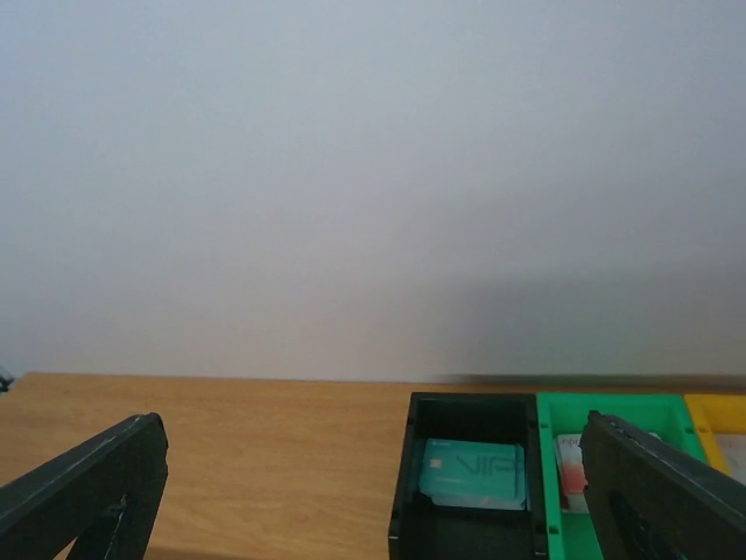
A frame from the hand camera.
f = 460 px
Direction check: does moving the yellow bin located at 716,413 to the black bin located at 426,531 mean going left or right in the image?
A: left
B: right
A
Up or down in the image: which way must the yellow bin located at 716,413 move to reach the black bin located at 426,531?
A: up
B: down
B
